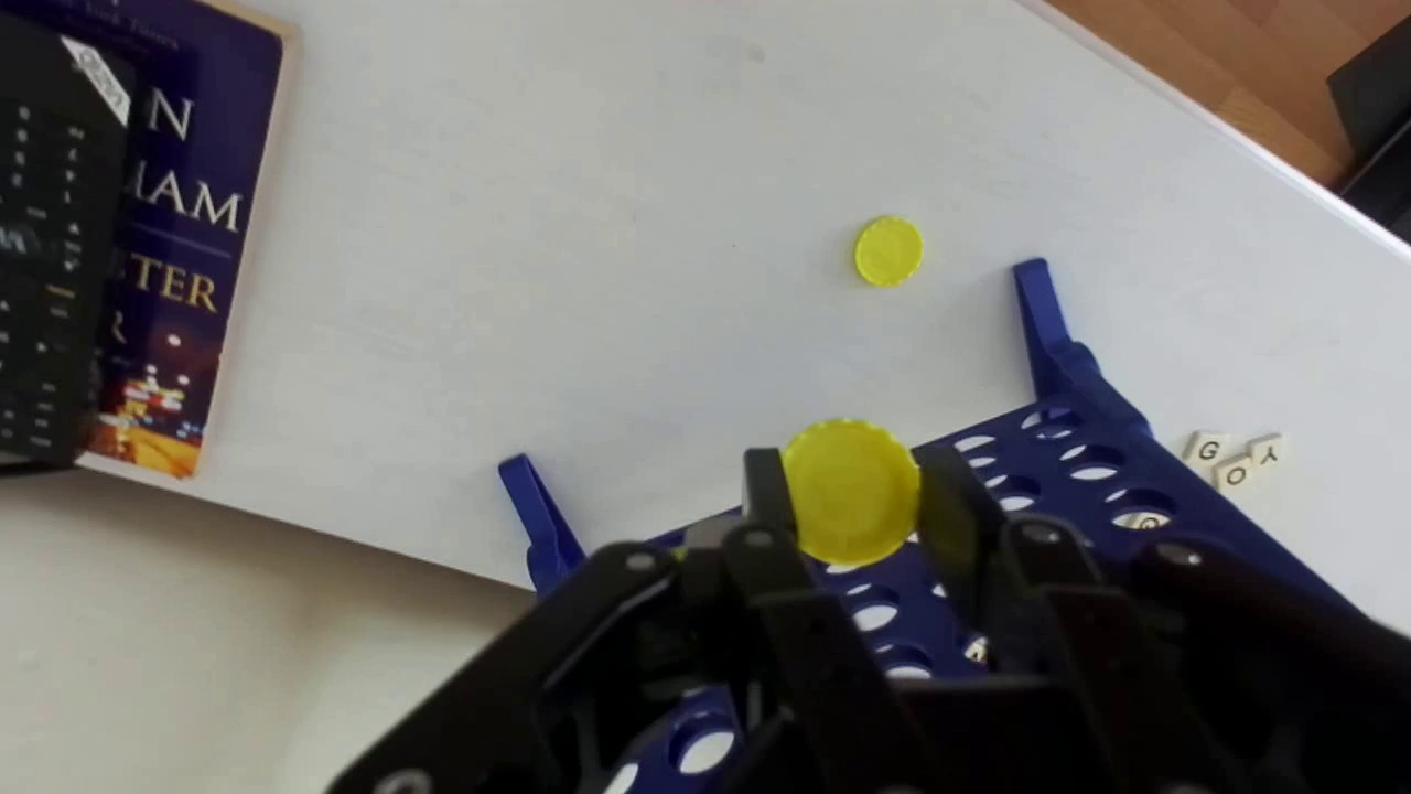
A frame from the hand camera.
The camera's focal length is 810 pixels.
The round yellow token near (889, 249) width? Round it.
0.03 meters.
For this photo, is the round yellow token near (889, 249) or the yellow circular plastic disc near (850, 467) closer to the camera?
The yellow circular plastic disc.
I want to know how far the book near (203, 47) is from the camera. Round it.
0.30 meters.
